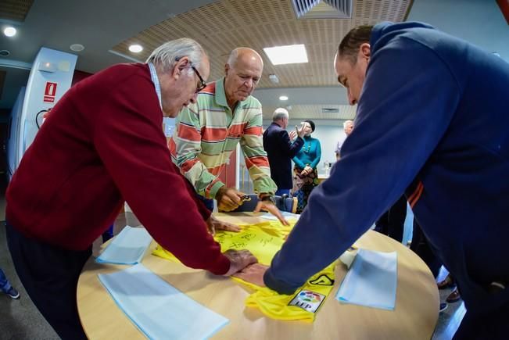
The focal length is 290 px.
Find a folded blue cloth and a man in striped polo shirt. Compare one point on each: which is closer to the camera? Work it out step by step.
Folded blue cloth: pixel (370, 280), depth ~ 86.3 cm
Man in striped polo shirt: pixel (224, 134), depth ~ 162.5 cm
Depths: 86.3 < 162.5
Closer to the camera: folded blue cloth
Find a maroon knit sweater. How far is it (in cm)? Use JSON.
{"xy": [109, 172], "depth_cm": 74.3}
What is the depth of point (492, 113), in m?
0.529
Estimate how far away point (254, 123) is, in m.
1.739
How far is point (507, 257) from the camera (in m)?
0.526
